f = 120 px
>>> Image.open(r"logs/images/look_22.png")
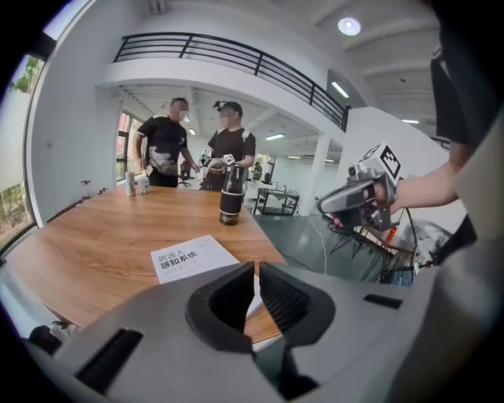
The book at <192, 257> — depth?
27 cm
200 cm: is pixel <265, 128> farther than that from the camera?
yes
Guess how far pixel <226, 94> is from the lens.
207 cm
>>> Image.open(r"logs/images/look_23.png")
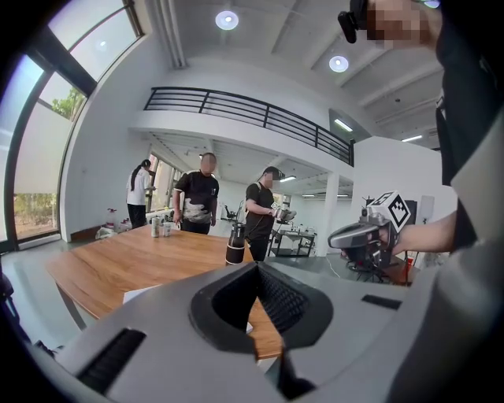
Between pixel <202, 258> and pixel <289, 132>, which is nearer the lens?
pixel <202, 258>
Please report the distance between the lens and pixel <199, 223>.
135 cm
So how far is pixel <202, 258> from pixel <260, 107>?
328 cm
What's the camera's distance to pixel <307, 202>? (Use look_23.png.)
594 cm
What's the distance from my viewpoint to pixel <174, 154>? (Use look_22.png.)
101 cm
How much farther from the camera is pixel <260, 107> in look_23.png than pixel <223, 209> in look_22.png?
199 cm
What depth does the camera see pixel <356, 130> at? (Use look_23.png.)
359 cm
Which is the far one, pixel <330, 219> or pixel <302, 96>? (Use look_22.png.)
pixel <330, 219>
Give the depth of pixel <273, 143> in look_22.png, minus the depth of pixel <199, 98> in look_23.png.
260 cm
